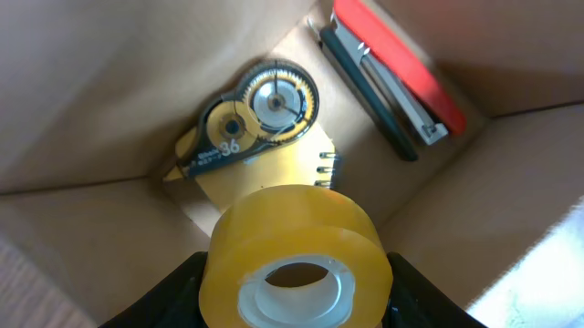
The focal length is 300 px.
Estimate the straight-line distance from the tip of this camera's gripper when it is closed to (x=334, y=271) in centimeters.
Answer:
2.1

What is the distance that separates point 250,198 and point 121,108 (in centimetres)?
7.3

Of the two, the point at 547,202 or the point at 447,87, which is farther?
the point at 447,87

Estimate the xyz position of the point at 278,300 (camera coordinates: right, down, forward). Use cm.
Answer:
(-0.5, 4.2, 9.2)

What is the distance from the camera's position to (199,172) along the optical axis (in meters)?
0.163

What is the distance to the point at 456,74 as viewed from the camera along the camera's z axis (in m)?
0.176

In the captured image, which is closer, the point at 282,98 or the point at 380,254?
the point at 380,254

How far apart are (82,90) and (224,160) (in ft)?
0.247

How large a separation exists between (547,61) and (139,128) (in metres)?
0.180

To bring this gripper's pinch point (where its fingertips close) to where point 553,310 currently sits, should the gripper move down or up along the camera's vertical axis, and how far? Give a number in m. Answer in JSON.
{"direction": "down", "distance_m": 0.060}

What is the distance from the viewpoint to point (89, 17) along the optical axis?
83mm

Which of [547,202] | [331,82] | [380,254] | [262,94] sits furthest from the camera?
[331,82]

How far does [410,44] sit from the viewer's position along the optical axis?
0.185 metres

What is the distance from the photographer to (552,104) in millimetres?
136

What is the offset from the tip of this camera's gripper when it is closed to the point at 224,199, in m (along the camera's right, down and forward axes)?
(-0.040, -0.013, 0.079)

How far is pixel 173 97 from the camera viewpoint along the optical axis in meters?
0.141

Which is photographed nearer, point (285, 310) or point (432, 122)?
point (285, 310)

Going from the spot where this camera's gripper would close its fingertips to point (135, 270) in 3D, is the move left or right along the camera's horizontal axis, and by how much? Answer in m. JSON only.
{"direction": "left", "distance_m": 0.065}

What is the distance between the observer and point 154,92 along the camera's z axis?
0.413 ft

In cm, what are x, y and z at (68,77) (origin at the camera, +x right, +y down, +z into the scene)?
(-7.1, -2.7, 9.2)

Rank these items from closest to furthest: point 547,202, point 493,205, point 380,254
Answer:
1. point 380,254
2. point 547,202
3. point 493,205

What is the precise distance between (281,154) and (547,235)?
0.396ft

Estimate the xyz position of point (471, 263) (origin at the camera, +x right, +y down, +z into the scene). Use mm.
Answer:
(61, 35, 102)

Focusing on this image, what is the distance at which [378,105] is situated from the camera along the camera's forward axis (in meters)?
0.168

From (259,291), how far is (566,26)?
0.139 metres

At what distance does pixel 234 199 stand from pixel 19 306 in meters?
0.170

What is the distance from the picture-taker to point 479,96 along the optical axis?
174 millimetres
